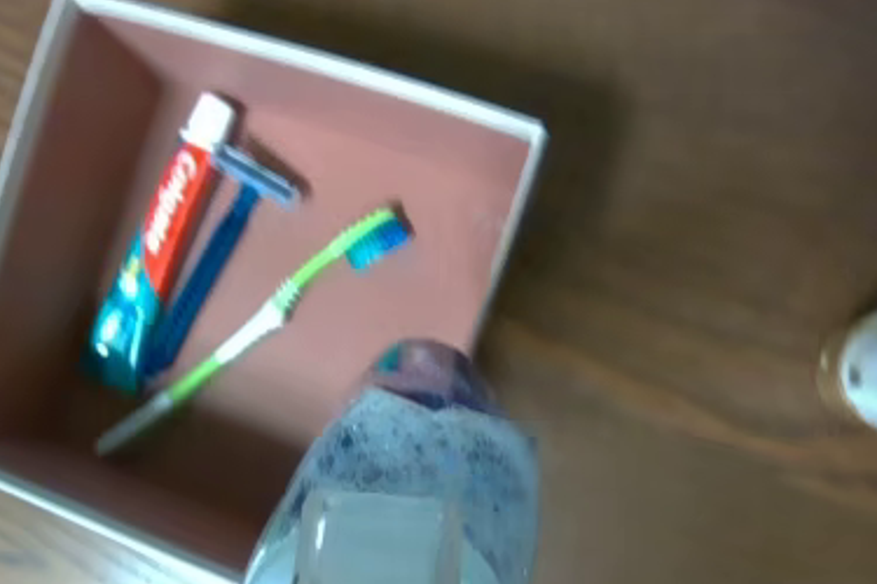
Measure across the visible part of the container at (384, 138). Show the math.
True span: about 19.6 cm
Opposite edges: (142, 551), (305, 49)
Apparent span = sqrt((305 - 142)^2 + (551 - 49)^2) = 528 px
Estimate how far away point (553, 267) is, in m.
0.342
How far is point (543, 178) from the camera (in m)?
0.342
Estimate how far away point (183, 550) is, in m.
0.292
